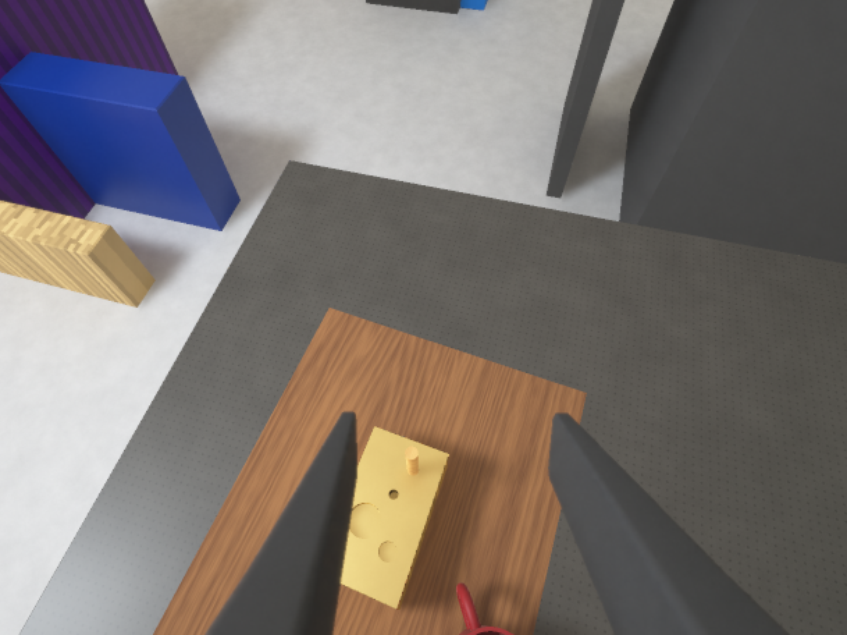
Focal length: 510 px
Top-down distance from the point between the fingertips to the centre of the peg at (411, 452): 3.6 inches
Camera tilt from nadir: 30 deg
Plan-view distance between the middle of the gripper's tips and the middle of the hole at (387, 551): 1.8 inches
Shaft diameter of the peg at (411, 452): 0.5 inches
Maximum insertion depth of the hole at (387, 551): 0.2 inches
